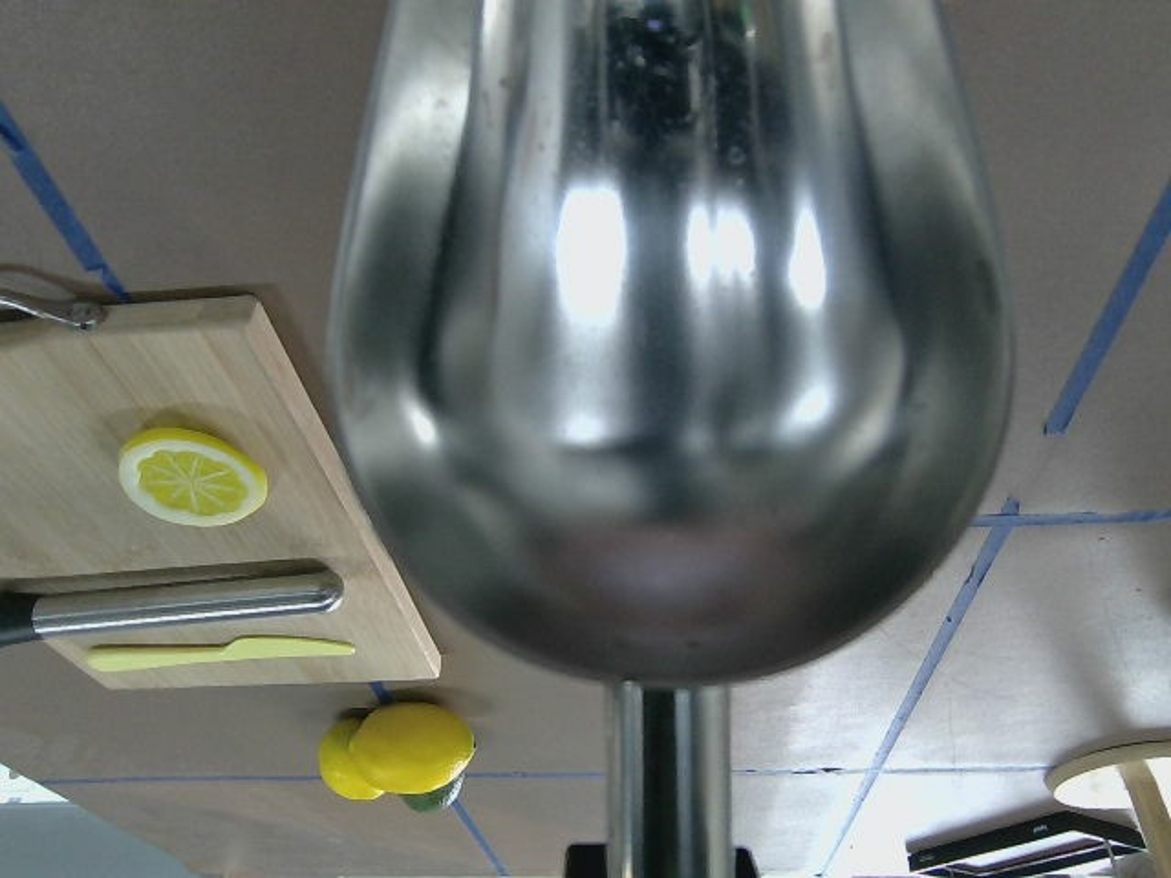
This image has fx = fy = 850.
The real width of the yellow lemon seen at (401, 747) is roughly six centimetres.
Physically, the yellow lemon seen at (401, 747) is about nine centimetres in length.
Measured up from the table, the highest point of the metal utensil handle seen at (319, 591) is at four centimetres.
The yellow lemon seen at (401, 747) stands six centimetres high.
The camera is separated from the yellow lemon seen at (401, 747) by sixty-two centimetres.
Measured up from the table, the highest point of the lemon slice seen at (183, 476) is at four centimetres.
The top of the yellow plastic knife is three centimetres above the table.
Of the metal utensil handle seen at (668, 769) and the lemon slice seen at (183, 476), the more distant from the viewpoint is the lemon slice.
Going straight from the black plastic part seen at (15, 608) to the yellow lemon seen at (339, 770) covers twenty-eight centimetres.
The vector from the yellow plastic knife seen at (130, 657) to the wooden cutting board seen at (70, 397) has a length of twenty-five centimetres.
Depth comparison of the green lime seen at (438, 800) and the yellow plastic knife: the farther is the green lime.
